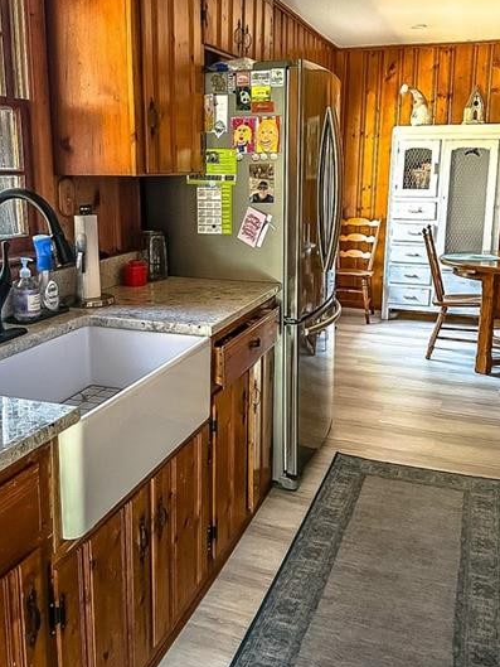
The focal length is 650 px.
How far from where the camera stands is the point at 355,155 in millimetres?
6206

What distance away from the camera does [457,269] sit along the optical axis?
15.1 ft

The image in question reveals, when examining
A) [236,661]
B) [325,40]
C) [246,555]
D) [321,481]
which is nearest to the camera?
[236,661]

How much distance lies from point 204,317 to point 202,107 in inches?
39.8

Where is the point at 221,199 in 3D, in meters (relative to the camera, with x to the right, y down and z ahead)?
(-0.12, -0.56, 2.70)

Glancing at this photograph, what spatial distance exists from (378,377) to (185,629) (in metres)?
2.66

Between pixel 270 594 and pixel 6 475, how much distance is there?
1.35 meters

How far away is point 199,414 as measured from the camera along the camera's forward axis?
6.45 feet

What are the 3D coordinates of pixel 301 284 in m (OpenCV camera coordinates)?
(0.22, -0.21, 2.73)

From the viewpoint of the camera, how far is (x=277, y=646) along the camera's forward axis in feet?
6.57

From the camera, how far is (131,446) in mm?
1523

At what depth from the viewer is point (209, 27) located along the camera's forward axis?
8.51ft

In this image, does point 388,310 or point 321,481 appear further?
point 388,310

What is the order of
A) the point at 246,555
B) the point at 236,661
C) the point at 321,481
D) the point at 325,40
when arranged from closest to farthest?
the point at 236,661, the point at 246,555, the point at 321,481, the point at 325,40

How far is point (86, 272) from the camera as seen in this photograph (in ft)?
7.31

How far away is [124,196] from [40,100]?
0.64 m

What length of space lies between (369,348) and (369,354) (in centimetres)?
17

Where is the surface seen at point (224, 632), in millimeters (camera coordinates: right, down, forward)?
(-80, 922, 2057)

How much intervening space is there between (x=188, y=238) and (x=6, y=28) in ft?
3.67

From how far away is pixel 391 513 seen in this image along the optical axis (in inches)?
109

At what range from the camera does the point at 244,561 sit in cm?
242

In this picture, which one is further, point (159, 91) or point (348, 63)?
point (348, 63)
